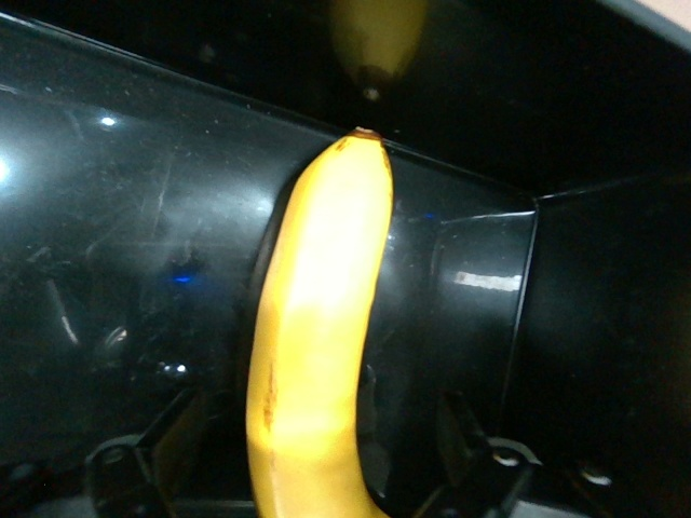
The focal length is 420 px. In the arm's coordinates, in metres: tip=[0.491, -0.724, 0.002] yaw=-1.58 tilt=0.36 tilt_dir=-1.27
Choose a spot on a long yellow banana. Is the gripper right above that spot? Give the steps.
Long yellow banana: at (317, 296)
Going straight down, the gripper lands at: (322, 421)
Error right in the image ≈ -0.009 m
Error up in the image ≈ 0.052 m
Image right, in the arm's axes = (cos(yaw), sin(yaw)) = (cos(-1.58), sin(-1.58)) = (-0.009, -1.000)
Image up, in the arm's axes = (-sin(yaw), cos(yaw)) = (1.000, -0.009)
Move = error right × image right + error up × image up = -0.009 × (-0.009, -1.000) + 0.052 × (1.000, -0.009) = (0.052, 0.009) m
Target = tip + move = (0.491, -0.724) + (0.052, 0.009) = (0.543, -0.715) m
Distance to move = √(0.052² + 0.009²) = 0.053 m
Lined up (within 0.02 m)? 0.053 ≥ 0.02, so no
